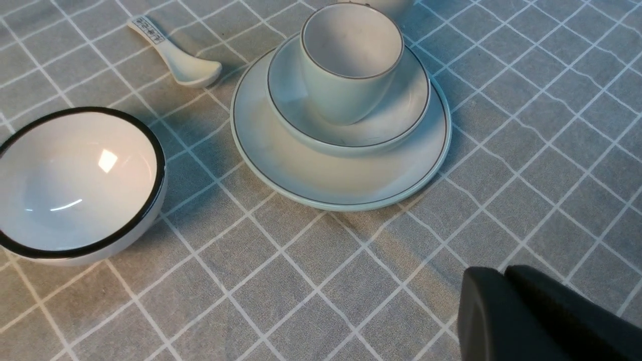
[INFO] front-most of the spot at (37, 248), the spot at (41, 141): The spot at (37, 248).
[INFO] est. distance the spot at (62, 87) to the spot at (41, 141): 10 cm.
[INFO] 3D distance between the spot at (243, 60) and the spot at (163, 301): 23 cm.
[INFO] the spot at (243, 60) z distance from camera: 42 cm.
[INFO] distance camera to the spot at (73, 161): 32 cm.
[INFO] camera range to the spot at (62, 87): 39 cm.
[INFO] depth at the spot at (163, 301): 31 cm.
